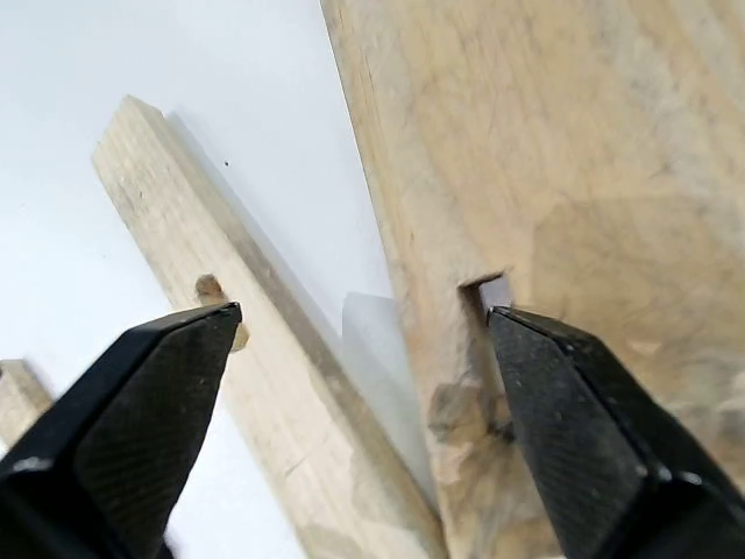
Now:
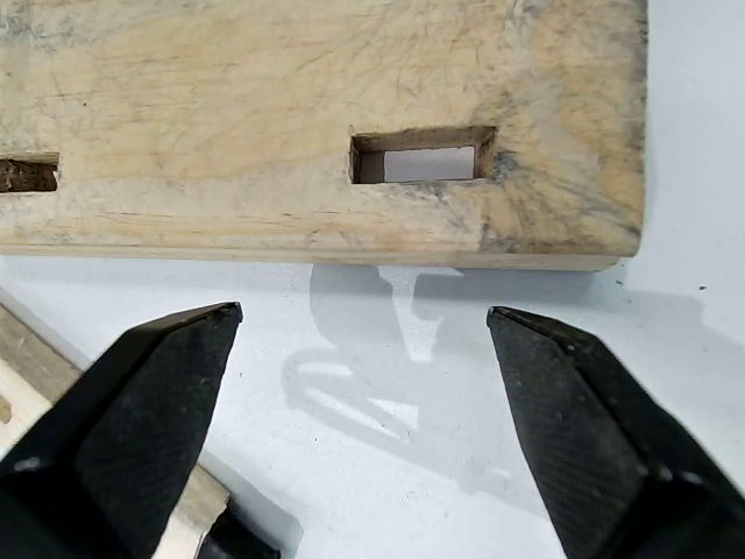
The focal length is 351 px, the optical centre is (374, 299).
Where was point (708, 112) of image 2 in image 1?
out of view
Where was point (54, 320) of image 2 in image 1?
[284, 266]
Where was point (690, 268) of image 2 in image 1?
out of view
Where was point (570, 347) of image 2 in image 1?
on the gripper
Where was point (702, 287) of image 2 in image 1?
out of view
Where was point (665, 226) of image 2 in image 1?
out of view
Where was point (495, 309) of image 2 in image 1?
on the gripper
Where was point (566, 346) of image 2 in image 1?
on the gripper
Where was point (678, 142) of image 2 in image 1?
out of view
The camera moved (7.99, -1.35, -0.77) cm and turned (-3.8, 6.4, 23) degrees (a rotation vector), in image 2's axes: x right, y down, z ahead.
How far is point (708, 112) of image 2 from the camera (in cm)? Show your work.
In image 1: out of view, so can't triangulate
Estimated depth ≈ 10.3 cm
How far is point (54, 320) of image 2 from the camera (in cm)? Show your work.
In image 1: (284, 266)
Lens distortion: small
With the camera's turn undone = (284, 266) rotated by (3.8, -6.4, -23) degrees = (230, 289)
Disparity in x = 230 - 54 = 176 px
Pixels from centre = 230 - 374 = -144 px
Depth = (focal length · move right - pixels from centre · move ahead) / disparity = (351 · 7.99 - (-144) · (-0.77)) / 176 = (2804.49 - 110.88) / 176 = 2693.61 / 176 = 15.3 cm
